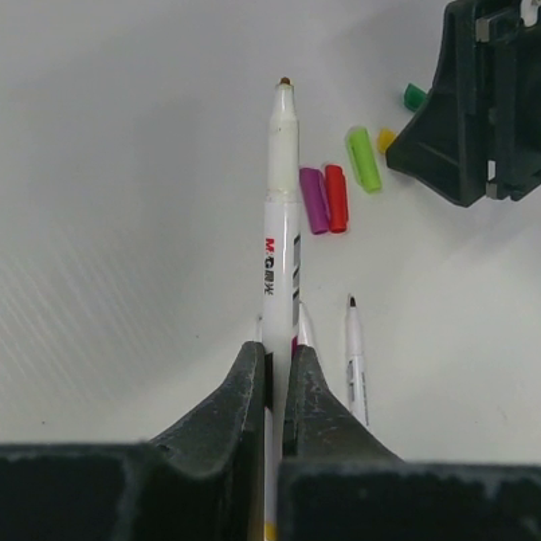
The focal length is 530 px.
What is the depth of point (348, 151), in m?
0.34
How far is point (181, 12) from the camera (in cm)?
32.5
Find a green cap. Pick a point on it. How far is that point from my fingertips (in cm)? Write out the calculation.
Where the fingertips would meet: pixel (310, 362), depth: about 14.9 cm
Green cap: pixel (359, 145), depth: about 33.9 cm
Forward = object depth - fingertip depth = 33.9 - 14.9 = 19.0 cm
Right of the fingertips: about 3.3 cm
Down from the fingertips: about -11.6 cm
Distance = sqrt(forward^2 + right^2 + down^2) = sqrt(19.0^2 + 3.3^2 + (-11.6)^2) = 22.5 cm
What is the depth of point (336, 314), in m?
0.31
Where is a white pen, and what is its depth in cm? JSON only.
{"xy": [282, 258], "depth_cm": 13.5}
